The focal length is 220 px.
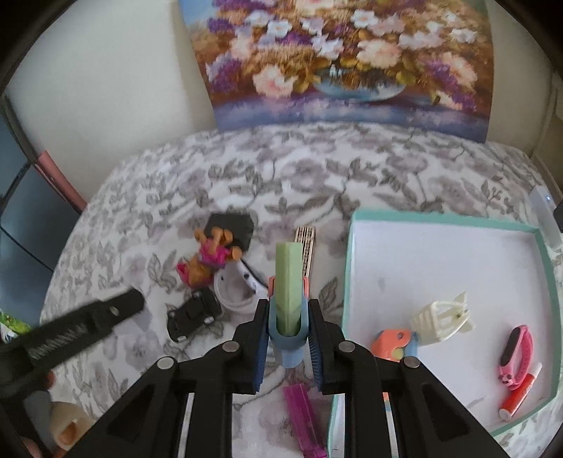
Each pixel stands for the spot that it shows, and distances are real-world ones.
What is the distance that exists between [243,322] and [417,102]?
17.60 inches

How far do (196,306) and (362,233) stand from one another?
18.7 centimetres

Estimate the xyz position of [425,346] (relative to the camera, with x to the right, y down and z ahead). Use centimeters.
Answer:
(12.7, 8.9, 15.1)

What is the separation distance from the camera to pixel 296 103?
350mm

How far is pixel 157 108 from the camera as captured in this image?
1.475ft

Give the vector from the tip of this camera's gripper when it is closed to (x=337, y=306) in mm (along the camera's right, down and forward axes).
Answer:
(48, 19, 66)

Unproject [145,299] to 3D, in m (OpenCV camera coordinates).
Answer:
(-0.192, 0.070, 0.246)

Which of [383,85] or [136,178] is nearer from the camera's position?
[383,85]

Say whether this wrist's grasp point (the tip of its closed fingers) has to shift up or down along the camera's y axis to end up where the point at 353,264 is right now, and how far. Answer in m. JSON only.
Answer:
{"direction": "up", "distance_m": 0.021}

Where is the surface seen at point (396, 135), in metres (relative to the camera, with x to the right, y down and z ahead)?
(0.197, -0.199, 0.308)

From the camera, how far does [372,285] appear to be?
0.639 feet

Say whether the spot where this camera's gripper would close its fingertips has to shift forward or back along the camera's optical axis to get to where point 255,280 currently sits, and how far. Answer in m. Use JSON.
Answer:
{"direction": "forward", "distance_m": 0.065}

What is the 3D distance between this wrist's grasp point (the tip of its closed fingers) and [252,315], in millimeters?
91

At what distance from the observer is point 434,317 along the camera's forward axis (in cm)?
12.2

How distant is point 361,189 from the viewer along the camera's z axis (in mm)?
259

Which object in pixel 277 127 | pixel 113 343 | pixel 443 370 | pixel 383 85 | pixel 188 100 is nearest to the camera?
pixel 443 370

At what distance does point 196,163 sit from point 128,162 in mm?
394

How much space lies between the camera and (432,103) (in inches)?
10.22

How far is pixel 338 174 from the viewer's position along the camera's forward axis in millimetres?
281

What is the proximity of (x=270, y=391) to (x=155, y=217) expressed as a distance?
1.071ft

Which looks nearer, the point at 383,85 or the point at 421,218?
the point at 421,218

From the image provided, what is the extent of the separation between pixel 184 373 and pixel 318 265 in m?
0.176

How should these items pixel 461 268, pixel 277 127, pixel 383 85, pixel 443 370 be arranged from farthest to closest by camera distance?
pixel 277 127 → pixel 383 85 → pixel 461 268 → pixel 443 370

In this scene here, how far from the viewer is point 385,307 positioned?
18.1 centimetres

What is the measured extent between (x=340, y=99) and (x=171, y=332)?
445 millimetres

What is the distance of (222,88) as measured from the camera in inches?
13.72

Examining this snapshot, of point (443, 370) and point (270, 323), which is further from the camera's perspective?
point (443, 370)
